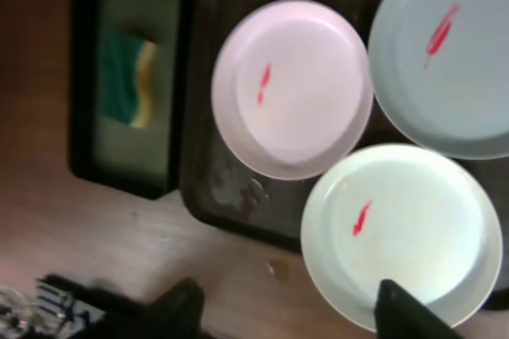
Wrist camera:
jaw tips to the sponge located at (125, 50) forward along the gripper's axis (millimeters) = 397
TCP lateral offset to the sponge (millimeters) = 210 to the left
Wrist image vertical direction from the gripper's centerline for the sponge = up
